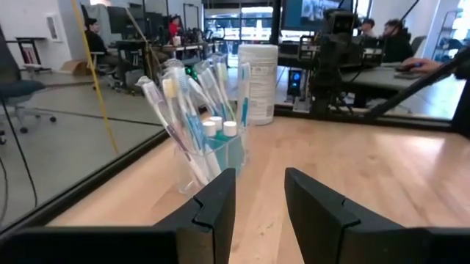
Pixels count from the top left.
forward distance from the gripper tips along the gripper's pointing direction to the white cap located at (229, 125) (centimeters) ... 28.8
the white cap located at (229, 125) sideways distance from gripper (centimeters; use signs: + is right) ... -2.4
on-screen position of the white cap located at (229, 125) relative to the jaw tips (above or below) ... above
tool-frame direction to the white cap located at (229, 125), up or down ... down
